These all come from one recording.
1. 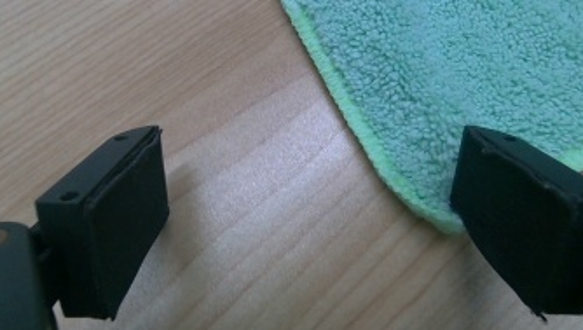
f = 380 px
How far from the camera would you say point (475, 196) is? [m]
0.085
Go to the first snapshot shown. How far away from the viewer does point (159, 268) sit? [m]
0.101
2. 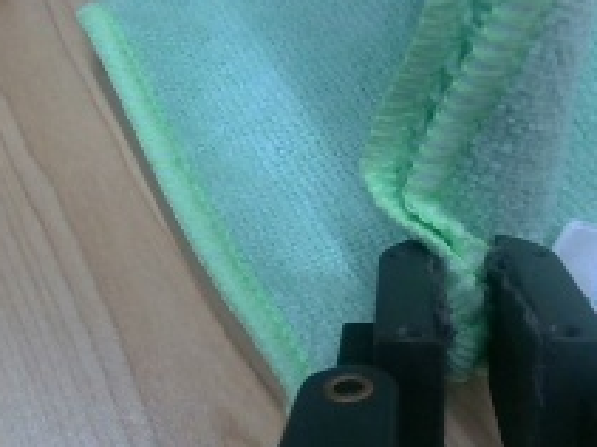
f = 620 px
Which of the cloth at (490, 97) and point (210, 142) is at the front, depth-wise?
cloth at (490, 97)
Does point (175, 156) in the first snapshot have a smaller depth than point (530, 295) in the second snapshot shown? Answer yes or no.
no
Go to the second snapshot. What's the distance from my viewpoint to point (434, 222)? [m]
0.101
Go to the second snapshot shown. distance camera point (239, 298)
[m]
0.117
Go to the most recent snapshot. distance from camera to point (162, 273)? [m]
0.140
